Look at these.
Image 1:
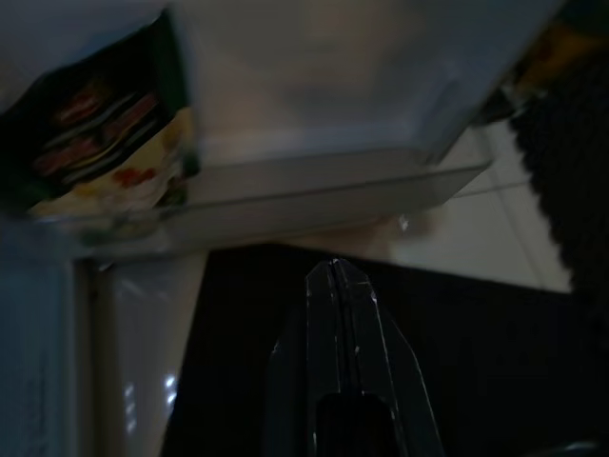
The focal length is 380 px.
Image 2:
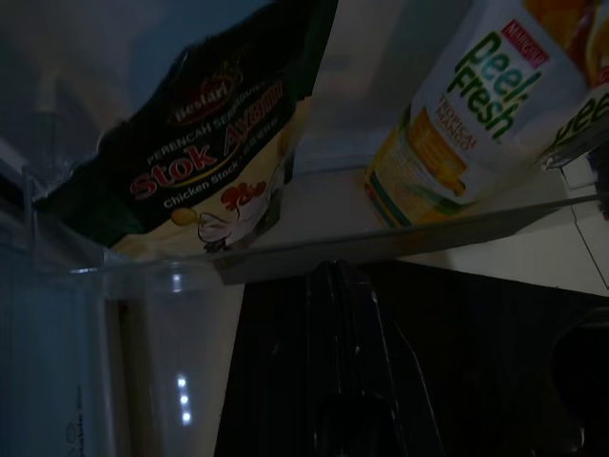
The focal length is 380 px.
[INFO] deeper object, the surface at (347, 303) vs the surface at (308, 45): surface at (308, 45)
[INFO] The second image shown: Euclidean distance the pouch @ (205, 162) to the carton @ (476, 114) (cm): 12
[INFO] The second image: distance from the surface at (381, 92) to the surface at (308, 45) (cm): 10
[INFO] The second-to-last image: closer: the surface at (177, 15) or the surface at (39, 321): surface at (177, 15)
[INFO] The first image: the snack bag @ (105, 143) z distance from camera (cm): 28
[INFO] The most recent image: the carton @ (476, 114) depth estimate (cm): 17
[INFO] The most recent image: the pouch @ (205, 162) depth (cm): 18
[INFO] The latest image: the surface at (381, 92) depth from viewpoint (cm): 26
